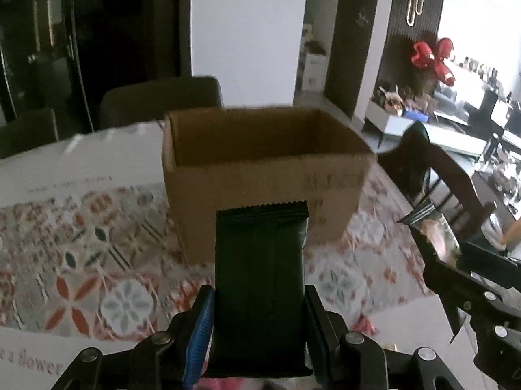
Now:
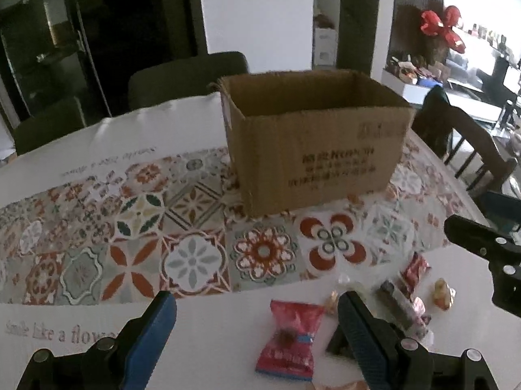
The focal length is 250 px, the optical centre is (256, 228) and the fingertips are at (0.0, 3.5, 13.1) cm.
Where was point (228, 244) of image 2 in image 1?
[161, 291]
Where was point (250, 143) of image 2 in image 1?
[179, 193]
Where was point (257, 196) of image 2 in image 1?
[189, 245]
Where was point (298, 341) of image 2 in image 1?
out of view
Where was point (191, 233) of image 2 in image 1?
[129, 275]
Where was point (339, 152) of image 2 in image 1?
[281, 203]
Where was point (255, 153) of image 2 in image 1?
[184, 203]
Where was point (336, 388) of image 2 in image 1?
out of view
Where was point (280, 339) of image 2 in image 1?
out of view
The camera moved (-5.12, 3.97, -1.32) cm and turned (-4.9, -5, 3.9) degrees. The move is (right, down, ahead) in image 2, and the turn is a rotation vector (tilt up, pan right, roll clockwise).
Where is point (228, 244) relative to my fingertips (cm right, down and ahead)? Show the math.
Same point in image 1: (161, 291)
Lens distortion: too large to triangulate
Depth ~ 31.4 cm
Right of the camera ~ -3.7 cm
Down from the camera ~ 2.0 cm
Offset = (right, down, depth) - fingertips = (-3.7, 2.0, 31.4) - (0.0, 3.5, 13.1) = (-3.7, -1.5, 18.3) cm
If I closed now, would that point be between the fingertips? no
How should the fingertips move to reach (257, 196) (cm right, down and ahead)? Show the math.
Same point in image 1: (189, 245)
Lens distortion: small
Without the rotation = (189, 245) rotated by (4.9, 5, -3.9) degrees = (213, 227)
Shift in x = 213 - 257 = -44 px
Pixels from centre = 213 - 256 = -43 px
Depth = (focal length * move right - pixels from centre * move ahead) / shift = (250 * (-5.12) - (-43) * (-1.32)) / (-44) = (-1280 - 56.76) / (-44) = -1336.76 / (-44) = 30.4 cm
Right of the camera = (x - centre x) * depth / focal length = (257 - 256) * 30.4 / 250 = 0.1 cm
Down from the camera = (y - centre y) * depth / focal length = (196 - 228) * 30.4 / 250 = -3.9 cm
Offset = (right, down, depth) - fingertips = (0.1, -3.9, 30.4) - (0.0, 3.5, 13.1) = (0.1, -7.4, 17.3) cm
If I closed now, would that point be between the fingertips? no
